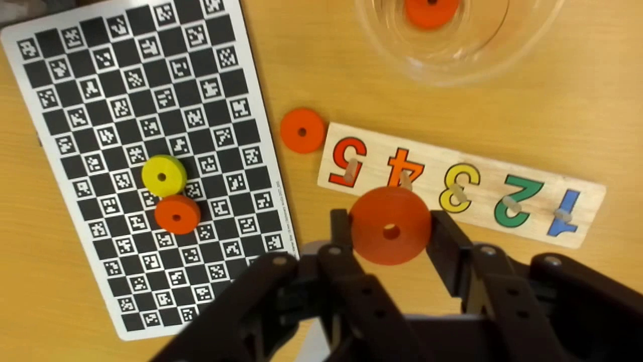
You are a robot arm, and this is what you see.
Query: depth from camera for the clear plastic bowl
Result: Roughly 267 millimetres
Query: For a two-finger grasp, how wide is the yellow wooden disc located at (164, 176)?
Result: Roughly 38 millimetres
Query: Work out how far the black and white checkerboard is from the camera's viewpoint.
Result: Roughly 302 millimetres
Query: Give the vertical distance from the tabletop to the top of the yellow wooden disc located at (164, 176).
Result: Roughly 24 millimetres
